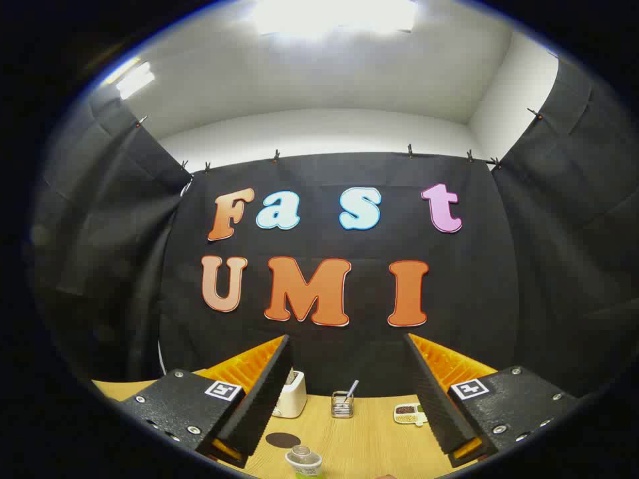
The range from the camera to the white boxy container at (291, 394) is 18.9 inches.
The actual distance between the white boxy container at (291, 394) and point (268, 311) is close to 15.8 inches.
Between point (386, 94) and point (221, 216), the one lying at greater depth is point (386, 94).
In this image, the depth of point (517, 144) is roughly 27.6 inches.
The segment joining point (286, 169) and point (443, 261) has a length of 38.3 inches.
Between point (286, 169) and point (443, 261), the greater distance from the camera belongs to point (286, 169).
